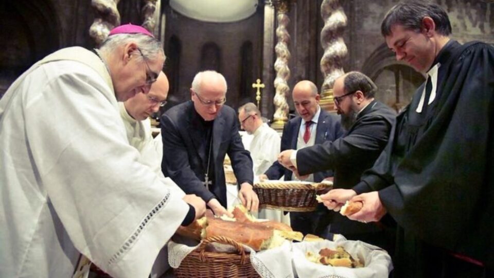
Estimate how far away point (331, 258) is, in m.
1.670
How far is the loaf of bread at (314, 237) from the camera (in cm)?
197.2
